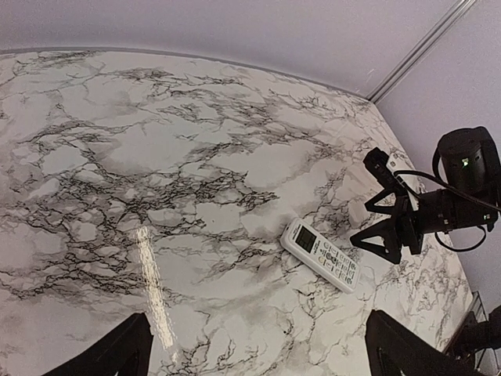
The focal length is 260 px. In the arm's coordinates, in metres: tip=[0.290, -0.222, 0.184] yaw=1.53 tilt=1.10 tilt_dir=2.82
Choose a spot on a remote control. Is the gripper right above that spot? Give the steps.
Remote control: pixel (319, 254)
Where the gripper would land: (174, 341)
Error right in the image ≈ 0.170 m
Error up in the image ≈ 0.114 m
Image right, in the arm's axes = (cos(yaw), sin(yaw)) = (cos(1.53), sin(1.53)) = (0.041, 0.999)
Image up, in the arm's axes = (-sin(yaw), cos(yaw)) = (-0.999, 0.041)
Move = error right × image right + error up × image up = 0.170 × (0.041, 0.999) + 0.114 × (-0.999, 0.041) = (-0.107, 0.175) m
Goal = tip + move = (0.290, -0.222) + (-0.107, 0.175) = (0.183, -0.047) m
Length of the move = √((-0.107)² + 0.175²) = 0.205 m
Lined up (within 0.02 m)? 0.205 ≥ 0.02, so no
